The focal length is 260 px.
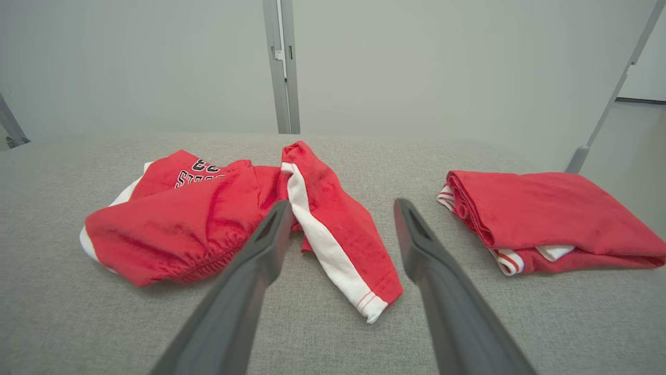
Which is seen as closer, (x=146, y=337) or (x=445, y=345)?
(x=445, y=345)

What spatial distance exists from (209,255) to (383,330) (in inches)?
5.84

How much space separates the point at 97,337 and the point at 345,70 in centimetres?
76.3

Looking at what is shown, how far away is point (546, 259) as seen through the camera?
0.748 ft

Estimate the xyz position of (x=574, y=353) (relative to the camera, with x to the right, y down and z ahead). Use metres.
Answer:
(0.182, 0.127, 0.183)

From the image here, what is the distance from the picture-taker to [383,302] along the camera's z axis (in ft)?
0.644

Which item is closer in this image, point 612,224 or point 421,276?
point 421,276

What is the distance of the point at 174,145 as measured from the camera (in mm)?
457

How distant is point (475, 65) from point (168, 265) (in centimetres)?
85.7

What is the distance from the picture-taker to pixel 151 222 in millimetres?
216

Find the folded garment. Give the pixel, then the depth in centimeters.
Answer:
[546,218], 24.6 centimeters

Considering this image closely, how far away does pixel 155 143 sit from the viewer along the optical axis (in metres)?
0.463

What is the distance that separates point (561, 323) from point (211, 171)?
375 millimetres

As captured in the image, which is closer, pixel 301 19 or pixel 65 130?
pixel 301 19

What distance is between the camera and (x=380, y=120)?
2.727 feet

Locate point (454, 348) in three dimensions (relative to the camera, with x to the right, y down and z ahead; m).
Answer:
(0.029, 0.038, 0.059)

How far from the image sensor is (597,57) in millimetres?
688

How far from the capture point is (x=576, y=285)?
0.741 ft
